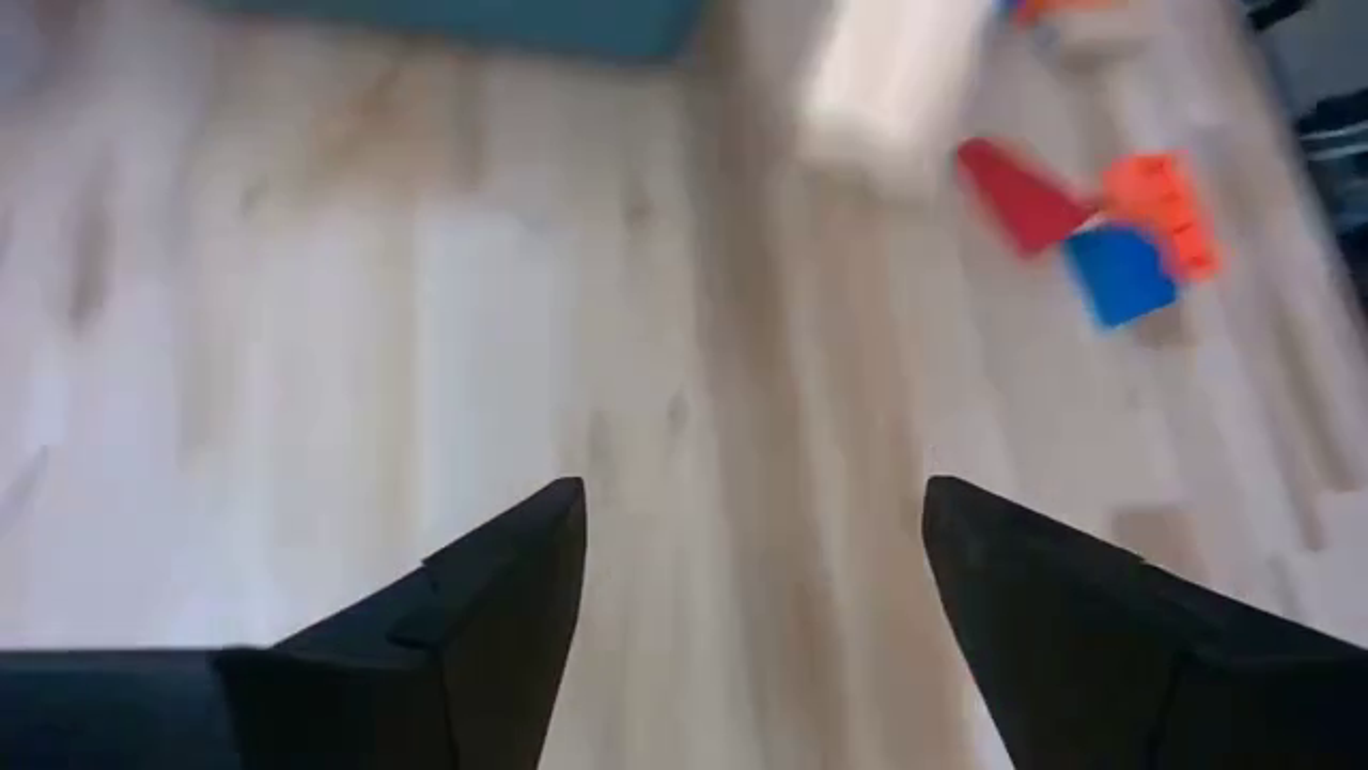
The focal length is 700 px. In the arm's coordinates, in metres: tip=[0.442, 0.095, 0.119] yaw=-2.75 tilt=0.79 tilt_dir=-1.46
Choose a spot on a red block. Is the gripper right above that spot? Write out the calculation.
Red block: pixel (1033, 206)
Where the gripper would land: (632, 595)
Gap right in the picture ≈ 0.171 m
Gap up in the picture ≈ 0.167 m
Picture right, in the arm's axes = (cos(yaw), sin(yaw)) = (cos(-2.75), sin(-2.75)) = (-0.924, -0.382)
Picture up, in the arm's axes = (-sin(yaw), cos(yaw)) = (0.382, -0.924)
Move = gap right × picture right + gap up × picture up = 0.171 × (-0.924, -0.382) + 0.167 × (0.382, -0.924) = (-0.094, -0.220) m
New position = tip + move = (0.442, 0.095) + (-0.094, -0.220) = (0.348, -0.125) m
Length of the move = √((-0.094)² + (-0.220)²) = 0.239 m
Lined up (within 0.02 m)? 0.239 ≥ 0.02, so no
